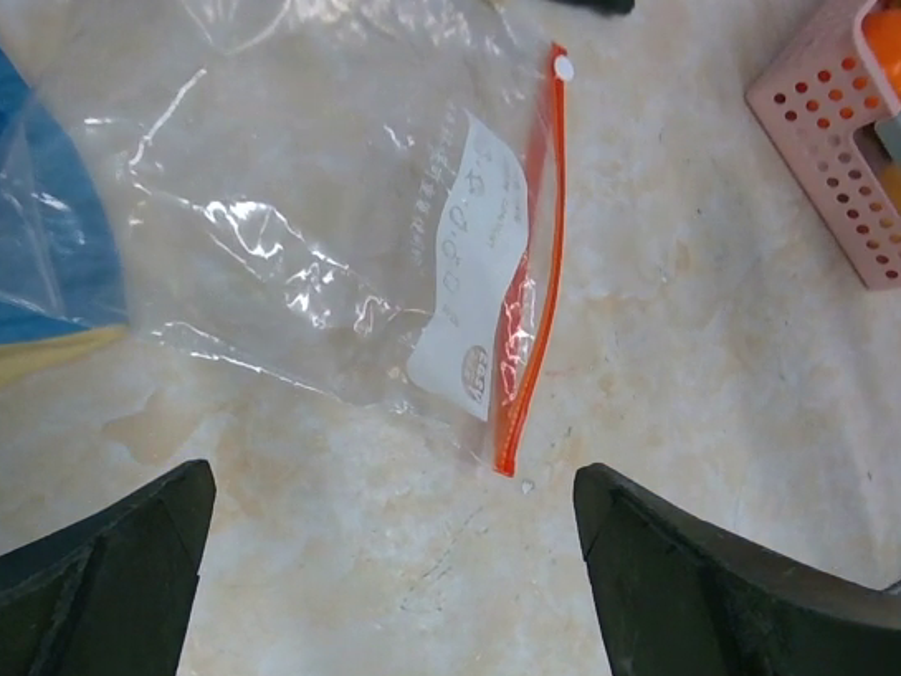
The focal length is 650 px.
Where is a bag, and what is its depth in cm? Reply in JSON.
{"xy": [328, 174], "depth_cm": 33.0}
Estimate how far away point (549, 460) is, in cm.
37.0
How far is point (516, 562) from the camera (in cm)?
35.5
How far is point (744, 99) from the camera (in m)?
0.47
